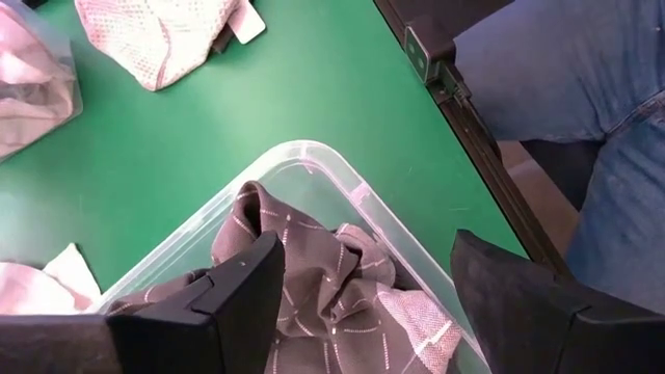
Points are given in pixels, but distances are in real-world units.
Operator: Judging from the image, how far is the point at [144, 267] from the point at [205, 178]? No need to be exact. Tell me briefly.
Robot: approx 18 centimeters
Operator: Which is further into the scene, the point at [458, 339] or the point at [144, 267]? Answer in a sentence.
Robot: I think the point at [144, 267].
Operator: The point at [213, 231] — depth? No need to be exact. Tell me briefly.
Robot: Maybe 19 centimeters.
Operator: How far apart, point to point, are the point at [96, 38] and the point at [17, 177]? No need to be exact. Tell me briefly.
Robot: Somewhere around 21 centimeters.
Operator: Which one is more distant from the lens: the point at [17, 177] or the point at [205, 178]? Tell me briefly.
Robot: Farther: the point at [17, 177]
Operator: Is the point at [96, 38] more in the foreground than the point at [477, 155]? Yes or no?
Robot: No.
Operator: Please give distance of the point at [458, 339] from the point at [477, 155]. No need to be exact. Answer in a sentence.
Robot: That's roughly 20 centimeters.
